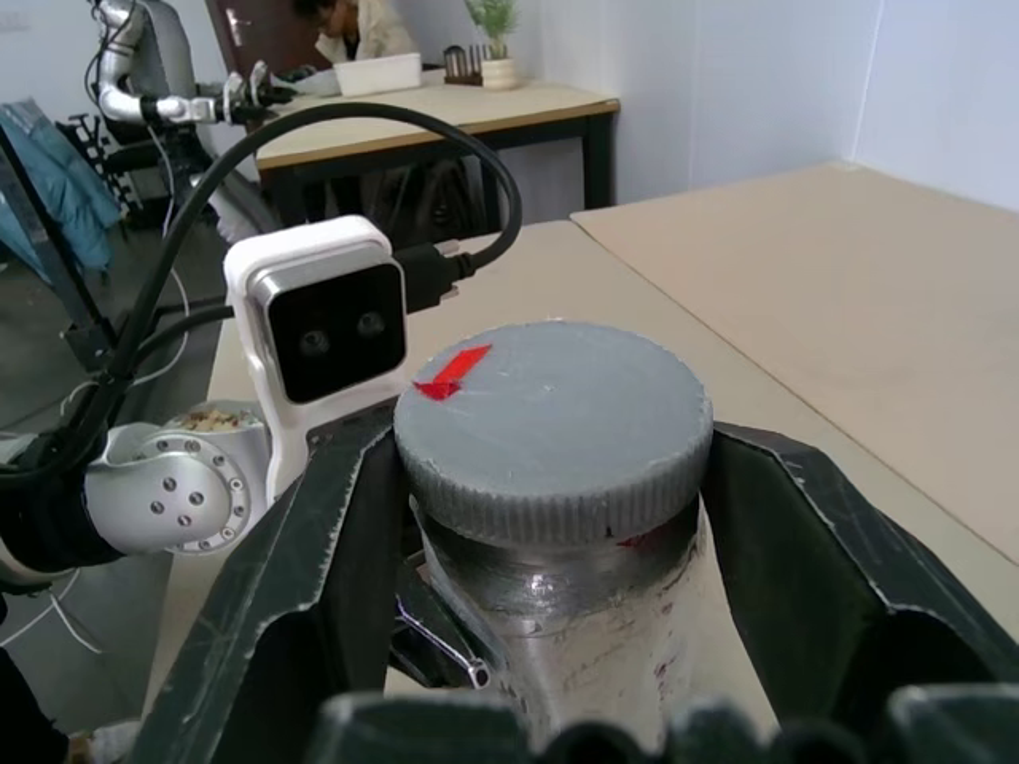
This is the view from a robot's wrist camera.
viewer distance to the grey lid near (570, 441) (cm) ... 8.7
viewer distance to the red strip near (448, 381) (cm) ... 10.2
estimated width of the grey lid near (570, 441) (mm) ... 44
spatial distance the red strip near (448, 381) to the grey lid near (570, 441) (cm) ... 2.5
